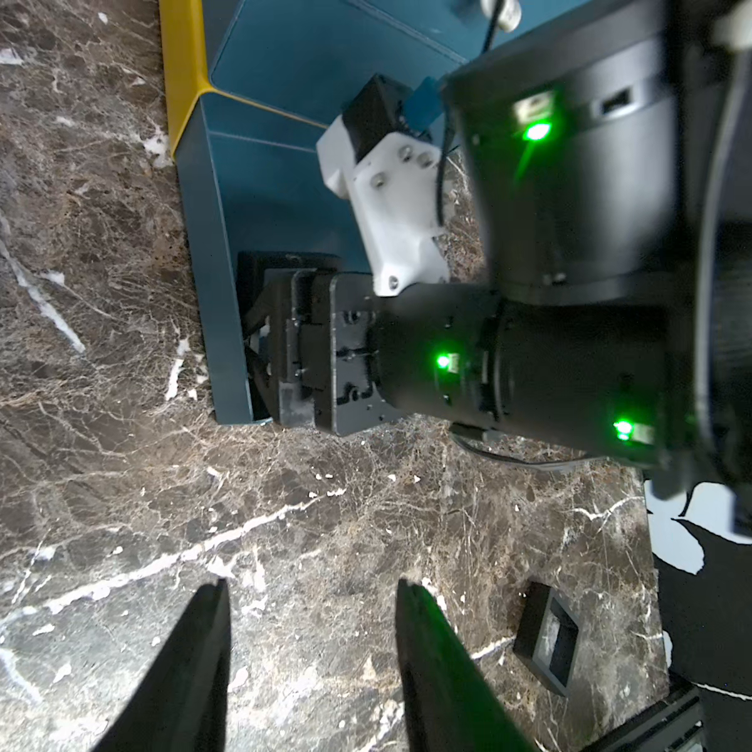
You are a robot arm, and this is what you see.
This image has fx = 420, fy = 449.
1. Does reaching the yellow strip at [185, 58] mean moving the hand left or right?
Left
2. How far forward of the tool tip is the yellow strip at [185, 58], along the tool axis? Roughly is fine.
23 centimetres
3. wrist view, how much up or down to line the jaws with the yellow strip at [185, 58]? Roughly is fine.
Up: 13 centimetres
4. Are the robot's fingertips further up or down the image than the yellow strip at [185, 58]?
Down
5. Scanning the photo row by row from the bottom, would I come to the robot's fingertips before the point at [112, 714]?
No
